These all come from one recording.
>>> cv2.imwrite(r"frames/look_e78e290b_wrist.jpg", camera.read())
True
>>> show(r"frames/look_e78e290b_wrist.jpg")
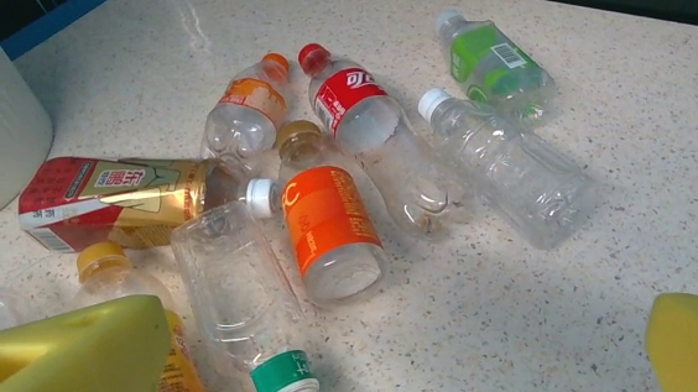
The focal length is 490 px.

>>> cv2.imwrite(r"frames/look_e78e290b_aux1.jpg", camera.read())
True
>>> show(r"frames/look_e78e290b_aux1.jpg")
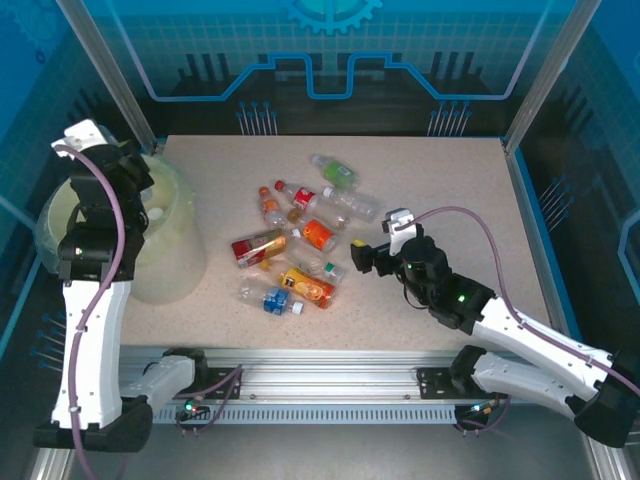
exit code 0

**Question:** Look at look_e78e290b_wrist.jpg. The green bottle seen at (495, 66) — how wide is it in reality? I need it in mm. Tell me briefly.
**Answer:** Probably around 64 mm.

